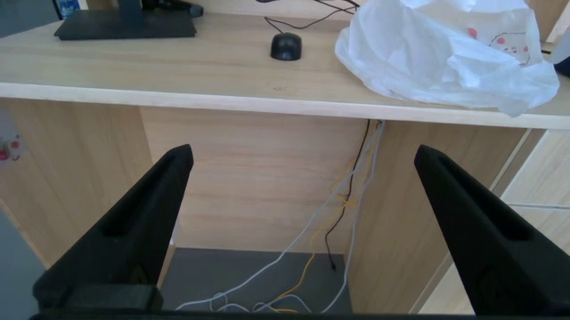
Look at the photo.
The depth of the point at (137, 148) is 894 mm.
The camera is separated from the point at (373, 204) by 944 mm.
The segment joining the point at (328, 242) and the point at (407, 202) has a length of 585 mm.
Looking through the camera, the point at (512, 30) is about 478 mm away.
